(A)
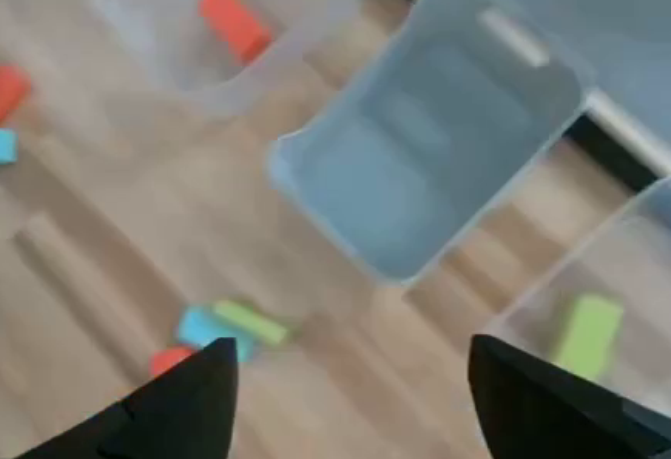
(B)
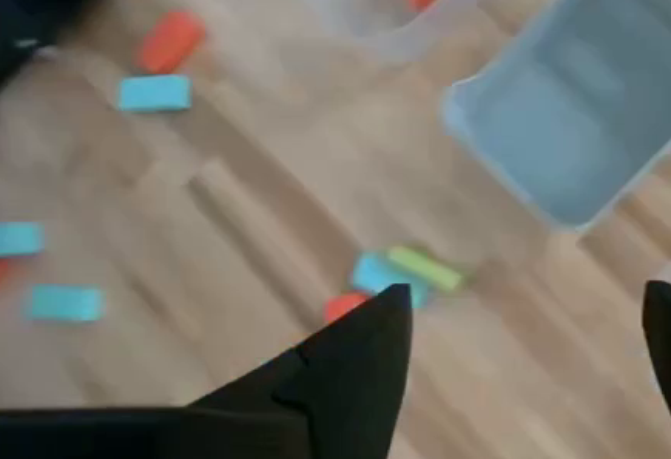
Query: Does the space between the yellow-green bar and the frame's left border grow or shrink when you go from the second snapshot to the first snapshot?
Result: Shrink.
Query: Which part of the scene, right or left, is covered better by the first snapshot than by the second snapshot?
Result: Right.
